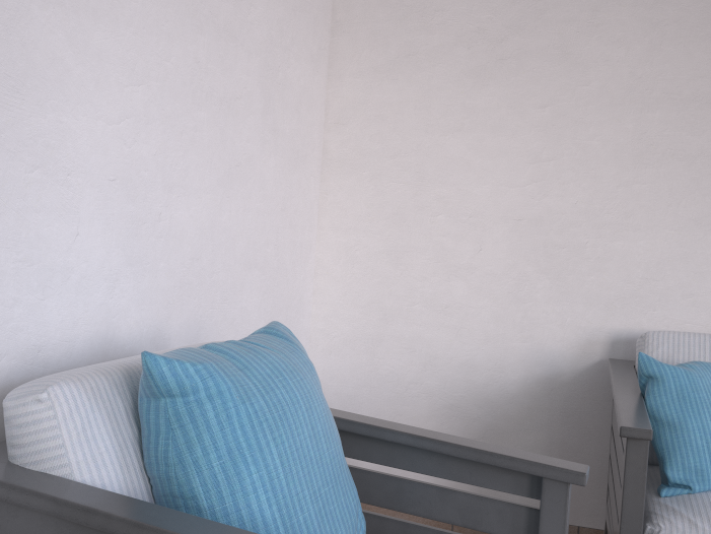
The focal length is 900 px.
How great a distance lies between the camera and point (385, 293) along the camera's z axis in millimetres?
3067

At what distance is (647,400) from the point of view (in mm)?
2366

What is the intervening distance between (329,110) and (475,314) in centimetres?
86

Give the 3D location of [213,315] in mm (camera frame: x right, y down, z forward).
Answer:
(-359, 122, 2261)

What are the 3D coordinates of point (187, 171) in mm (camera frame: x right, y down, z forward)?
(-385, -219, 2036)

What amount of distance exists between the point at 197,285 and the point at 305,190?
34.9 inches

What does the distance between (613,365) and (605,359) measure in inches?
6.4

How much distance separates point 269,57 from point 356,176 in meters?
0.68

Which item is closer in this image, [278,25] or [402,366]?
[278,25]

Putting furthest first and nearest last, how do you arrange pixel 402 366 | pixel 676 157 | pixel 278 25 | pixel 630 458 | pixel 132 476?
pixel 402 366, pixel 676 157, pixel 278 25, pixel 630 458, pixel 132 476

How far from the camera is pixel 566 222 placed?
9.60ft

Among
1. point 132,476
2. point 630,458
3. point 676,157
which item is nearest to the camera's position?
point 132,476

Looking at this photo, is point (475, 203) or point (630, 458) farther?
point (475, 203)

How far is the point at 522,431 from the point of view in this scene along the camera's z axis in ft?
9.76

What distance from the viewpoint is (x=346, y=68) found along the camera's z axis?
3.08 metres

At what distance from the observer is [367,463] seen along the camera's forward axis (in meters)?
3.10

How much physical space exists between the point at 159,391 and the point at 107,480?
142 mm

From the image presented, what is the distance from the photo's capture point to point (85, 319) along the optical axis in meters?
1.65

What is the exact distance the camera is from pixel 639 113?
2.86 m

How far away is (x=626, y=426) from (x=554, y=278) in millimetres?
913

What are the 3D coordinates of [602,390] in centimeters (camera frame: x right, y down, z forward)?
(78, 39, 291)

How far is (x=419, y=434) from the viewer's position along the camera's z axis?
175cm

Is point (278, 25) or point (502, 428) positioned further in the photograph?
point (502, 428)
